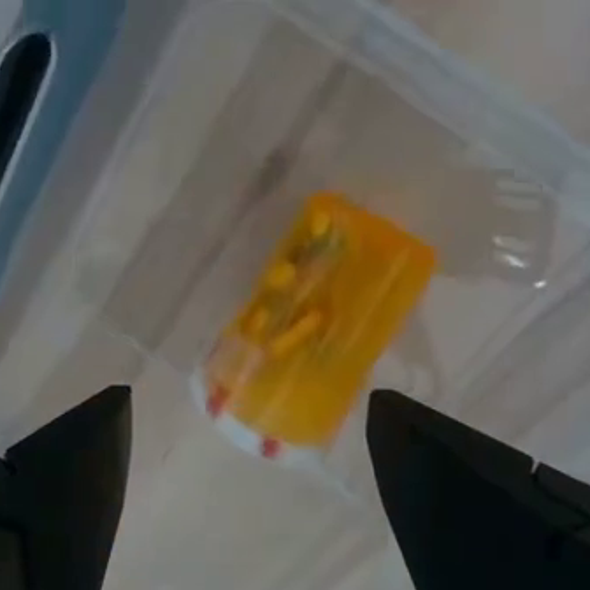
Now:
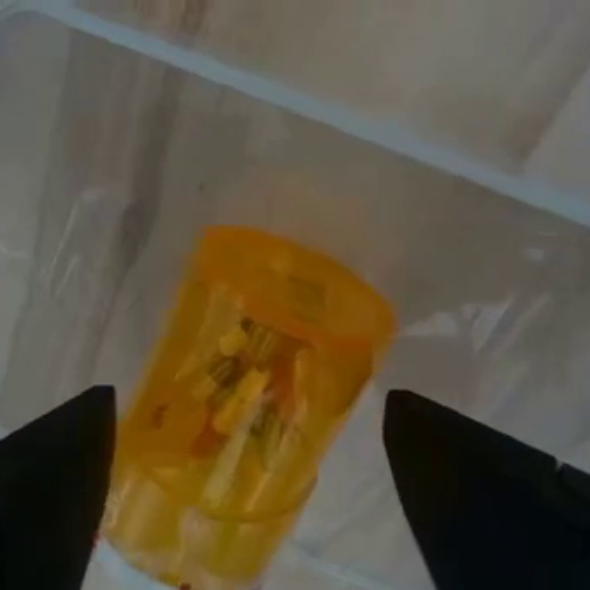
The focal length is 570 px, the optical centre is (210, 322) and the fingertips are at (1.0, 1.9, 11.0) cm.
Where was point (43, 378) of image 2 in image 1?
[157, 281]
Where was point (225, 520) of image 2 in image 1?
[292, 410]
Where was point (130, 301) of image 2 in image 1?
[250, 228]
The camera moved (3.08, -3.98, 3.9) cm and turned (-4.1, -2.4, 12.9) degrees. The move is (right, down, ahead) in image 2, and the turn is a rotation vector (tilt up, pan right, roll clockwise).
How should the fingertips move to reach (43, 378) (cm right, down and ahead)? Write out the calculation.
In image 1: (157, 281)
Lens distortion: small
Corrected for the turn = (157, 281) rotated by (4.1, 2.4, -12.9) degrees = (168, 251)
Disparity in y = 251 - 378 = -127 px
Pixels from centre = 251 - 322 = -71 px
Depth = (focal length · move down - pixels from centre · move ahead) / disparity = (570 · (-3.98) - (-71) · 3.9) / (-127) = (-2268.6 - (-276.9)) / (-127) = -1991.7 / (-127) = 15.7 cm
Right of the camera = (x - centre x) · depth / focal length = (43 - 210) · 15.7 / 570 = -4.6 cm
Down from the camera = (y - centre y) · depth / focal length = (378 - 322) · 15.7 / 570 = 1.5 cm
From the fingertips = (right, down, depth) - fingertips = (-4.6, 1.5, 15.7) - (1.0, 1.9, 11.0) = (-5.6, -0.4, 4.7) cm
Would the fingertips close on that exact spot? no
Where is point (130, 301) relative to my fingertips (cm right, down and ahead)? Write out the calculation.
In image 1: (250, 228)
Lens distortion: small
Corrected for the turn = (250, 228) rotated by (4.1, 2.4, -12.9) degrees = (248, 176)
Disparity in y = 176 - 301 = -125 px
Pixels from centre = 176 - 322 = -146 px
Depth = (focal length · move down - pixels from centre · move ahead) / disparity = (570 · (-3.98) - (-146) · 3.9) / (-125) = (-2268.6 - (-569.4)) / (-125) = -1699.2 / (-125) = 13.6 cm
Right of the camera = (x - centre x) · depth / focal length = (130 - 210) · 13.6 / 570 = -1.9 cm
Down from the camera = (y - centre y) · depth / focal length = (301 - 322) · 13.6 / 570 = -0.5 cm
From the fingertips = (right, down, depth) - fingertips = (-1.9, -0.5, 13.6) - (1.0, 1.9, 11.0) = (-2.9, -2.4, 2.6) cm
Would the fingertips close on that exact spot? no
